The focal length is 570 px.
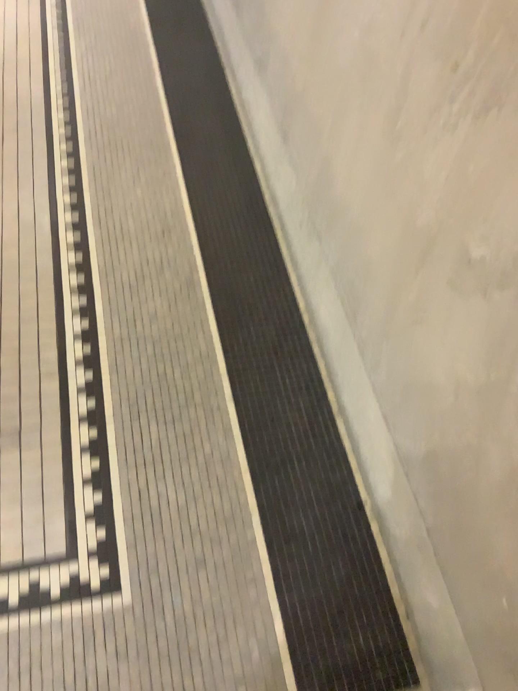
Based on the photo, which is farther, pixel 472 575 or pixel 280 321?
pixel 280 321

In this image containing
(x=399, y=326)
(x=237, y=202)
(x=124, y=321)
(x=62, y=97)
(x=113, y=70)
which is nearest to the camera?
(x=399, y=326)

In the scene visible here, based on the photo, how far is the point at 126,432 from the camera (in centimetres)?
140

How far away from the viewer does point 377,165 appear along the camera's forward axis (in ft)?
3.88

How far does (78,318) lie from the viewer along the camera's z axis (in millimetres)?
1554

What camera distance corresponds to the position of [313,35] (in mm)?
1459

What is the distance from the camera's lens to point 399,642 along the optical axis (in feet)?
4.11

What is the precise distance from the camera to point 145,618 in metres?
1.18

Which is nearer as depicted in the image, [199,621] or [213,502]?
[199,621]

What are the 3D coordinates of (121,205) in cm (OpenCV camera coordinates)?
(-44, -44, 182)

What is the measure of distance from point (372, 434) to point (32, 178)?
1.33 metres

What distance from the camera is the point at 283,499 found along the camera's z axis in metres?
1.38

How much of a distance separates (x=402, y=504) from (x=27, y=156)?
5.17 ft

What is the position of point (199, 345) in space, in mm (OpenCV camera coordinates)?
(-167, 5, 1580)

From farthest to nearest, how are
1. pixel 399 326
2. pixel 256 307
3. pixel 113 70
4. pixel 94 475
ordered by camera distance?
pixel 113 70
pixel 256 307
pixel 94 475
pixel 399 326

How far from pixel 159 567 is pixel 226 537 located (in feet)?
0.53

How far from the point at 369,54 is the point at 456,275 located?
21.4 inches

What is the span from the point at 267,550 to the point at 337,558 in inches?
6.5

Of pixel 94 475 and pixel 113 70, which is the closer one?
pixel 94 475

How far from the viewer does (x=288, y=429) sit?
4.88 feet

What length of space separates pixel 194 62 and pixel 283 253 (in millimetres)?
1048

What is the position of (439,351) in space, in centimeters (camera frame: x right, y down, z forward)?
(32, 1, 103)

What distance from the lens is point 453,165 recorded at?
0.94 m
